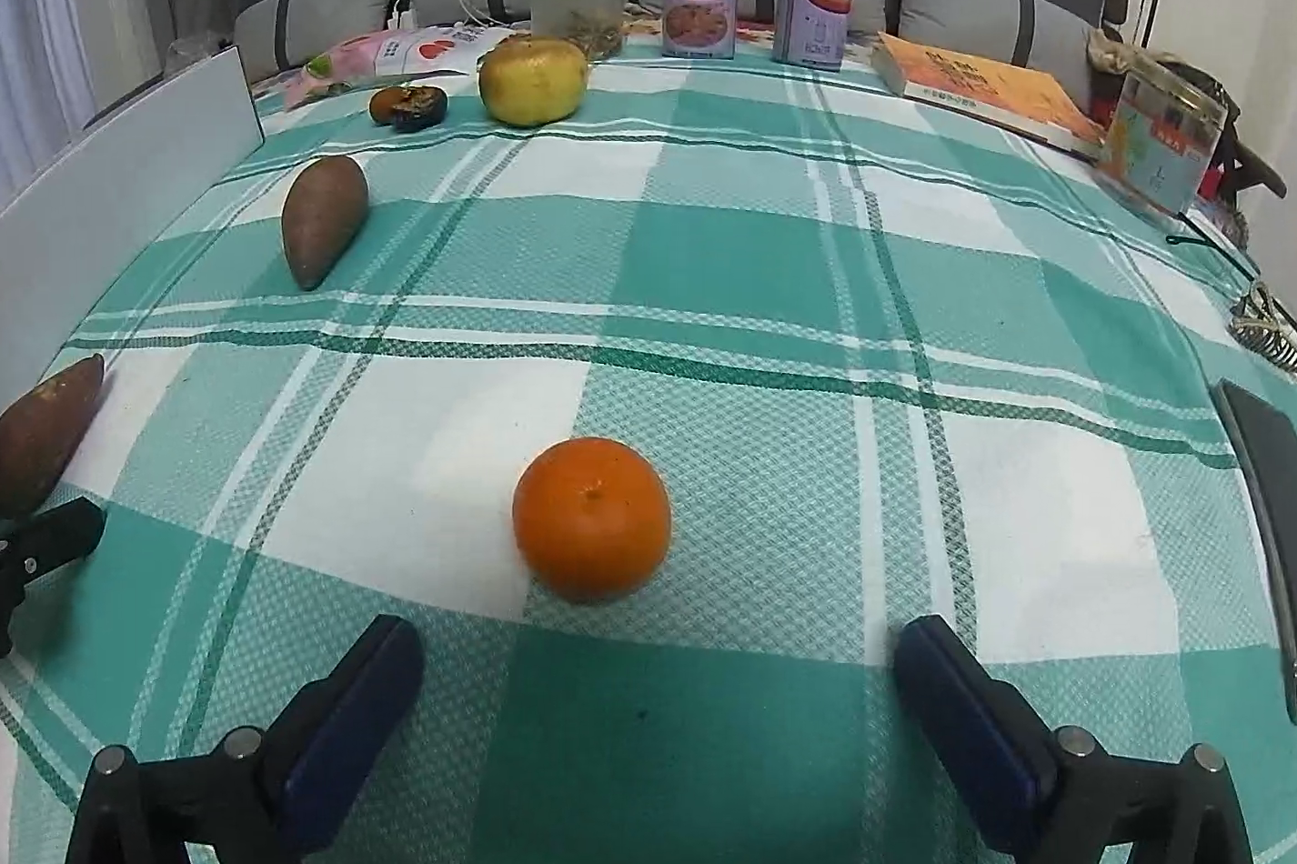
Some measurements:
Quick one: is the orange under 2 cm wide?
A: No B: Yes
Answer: A
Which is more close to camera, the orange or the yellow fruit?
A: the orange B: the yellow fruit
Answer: A
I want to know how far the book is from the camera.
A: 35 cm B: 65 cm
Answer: A
